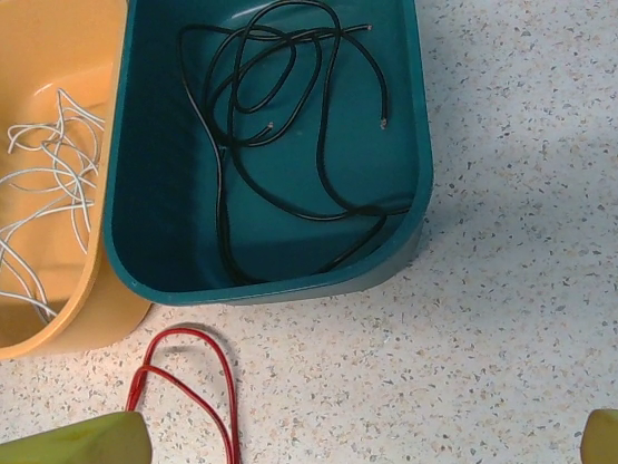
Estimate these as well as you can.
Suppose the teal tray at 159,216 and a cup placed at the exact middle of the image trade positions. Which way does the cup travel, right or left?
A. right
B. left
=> B
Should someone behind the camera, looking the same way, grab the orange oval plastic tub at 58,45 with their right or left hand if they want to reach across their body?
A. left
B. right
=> B
